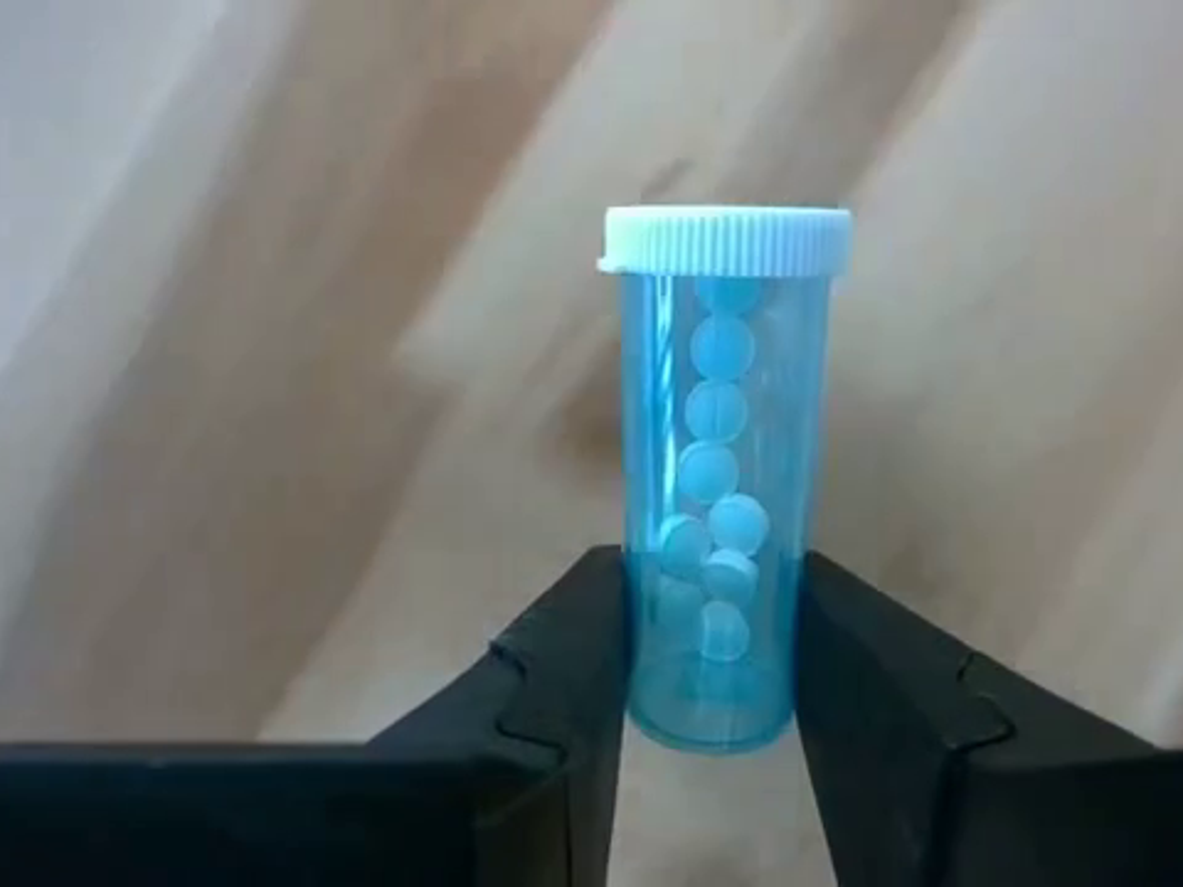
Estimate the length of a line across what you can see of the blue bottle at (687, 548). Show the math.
True span ~ 6.0 cm
Edges: (663, 742), (730, 209)
Span in pixels = sqrt((730 - 663)**2 + (742 - 209)**2) = 537 px
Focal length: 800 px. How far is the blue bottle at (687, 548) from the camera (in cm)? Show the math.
Depth = focal length * true span / span in pixels = 800 * 6.0 / 537 = 8.9 cm
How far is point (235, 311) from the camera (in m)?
0.106
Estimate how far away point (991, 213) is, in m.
0.116
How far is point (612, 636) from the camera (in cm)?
7.9
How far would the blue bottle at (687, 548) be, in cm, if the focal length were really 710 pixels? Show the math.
Depth = focal length * true span / span in pixels = 710 * 6.0 / 537 = 7.9 cm
